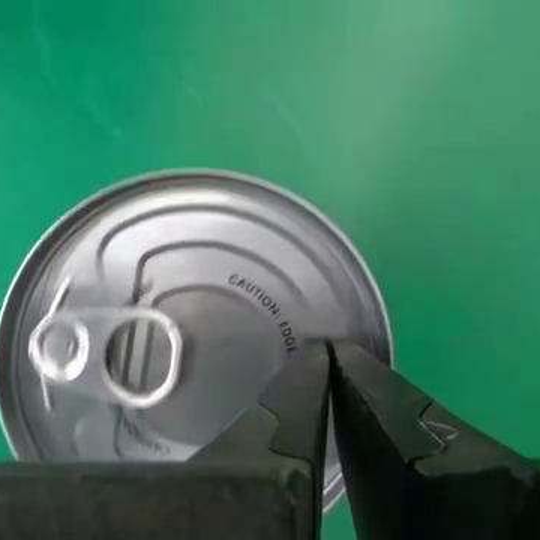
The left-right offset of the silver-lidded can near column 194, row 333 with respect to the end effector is 3.1 cm to the left.
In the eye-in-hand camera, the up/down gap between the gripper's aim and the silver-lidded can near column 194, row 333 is 0.4 cm up.
